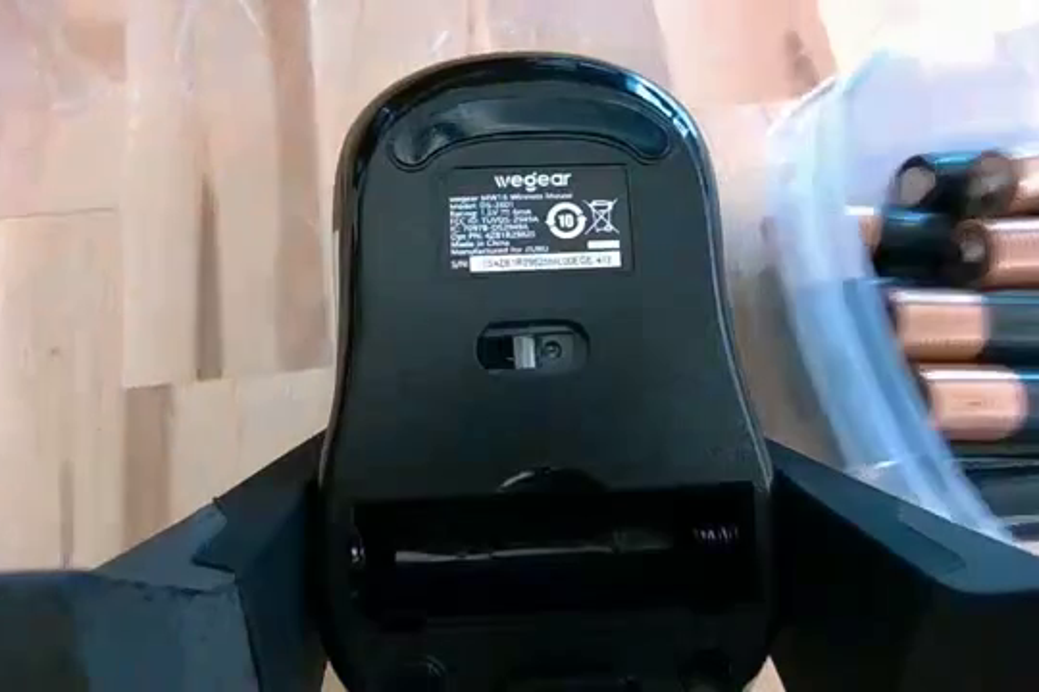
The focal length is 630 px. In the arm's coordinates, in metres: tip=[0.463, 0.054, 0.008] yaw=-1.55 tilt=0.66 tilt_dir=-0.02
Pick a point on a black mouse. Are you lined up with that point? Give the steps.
Black mouse: at (547, 327)
Spot straight below the gripper: (548, 452)
Error right in the picture ≈ -0.005 m
Error up in the picture ≈ 0.012 m
Picture right, in the arm's axes = (cos(yaw), sin(yaw)) = (cos(-1.55), sin(-1.55)) = (0.021, -1.000)
Picture up, in the arm's axes = (-sin(yaw), cos(yaw)) = (1.000, 0.021)
Move = error right · picture right + error up · picture up = -0.005 · (0.021, -1.000) + 0.012 · (1.000, 0.021) = (0.012, 0.005) m
Target = tip + move = (0.463, 0.054) + (0.012, 0.005) = (0.475, 0.059) m
Length of the move = √(0.012² + 0.005²) = 0.013 m
Lined up (within 0.02 m)? 0.013 < 0.02, so yes
